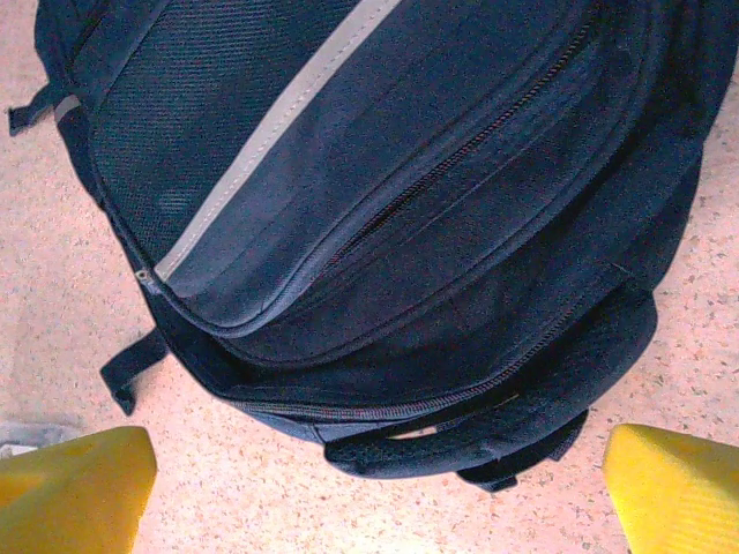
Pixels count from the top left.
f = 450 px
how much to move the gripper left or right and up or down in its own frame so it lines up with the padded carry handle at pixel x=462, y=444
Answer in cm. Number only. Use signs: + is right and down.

(3.5, 6.6)

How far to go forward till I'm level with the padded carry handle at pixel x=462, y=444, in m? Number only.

0.064

